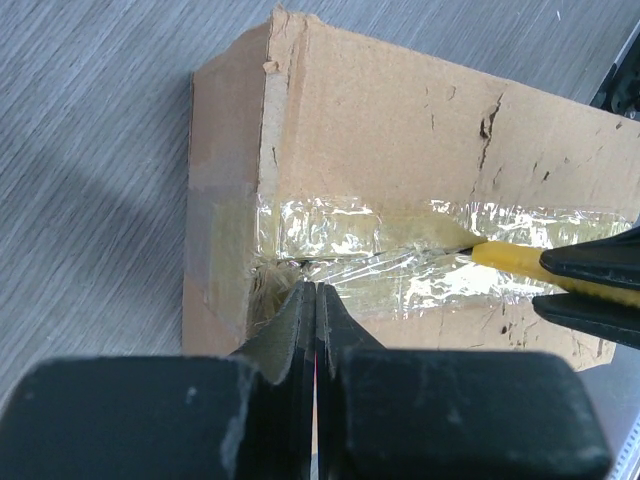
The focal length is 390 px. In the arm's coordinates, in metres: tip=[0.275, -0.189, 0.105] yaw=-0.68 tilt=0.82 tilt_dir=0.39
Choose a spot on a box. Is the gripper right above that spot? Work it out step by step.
Box: at (332, 132)
Where the gripper would land: (312, 290)
Offset right in the image ≈ 0.004 m
Offset up in the image ≈ 0.057 m
Image right, in the arm's axes = (cos(yaw), sin(yaw)) = (cos(-0.68), sin(-0.68)) = (0.778, -0.629)
Image up, in the arm's axes = (-sin(yaw), cos(yaw)) = (0.629, 0.778)
Move = offset right * image right + offset up * image up = 0.004 * (0.778, -0.629) + 0.057 * (0.629, 0.778) = (0.039, 0.042) m
New position = tip + move = (0.275, -0.189) + (0.039, 0.042) = (0.314, -0.147) m
Distance to move = sqrt(0.039^2 + 0.042^2) = 0.057 m
Lined up (within 0.02 m)? 0.057 >= 0.02, so no
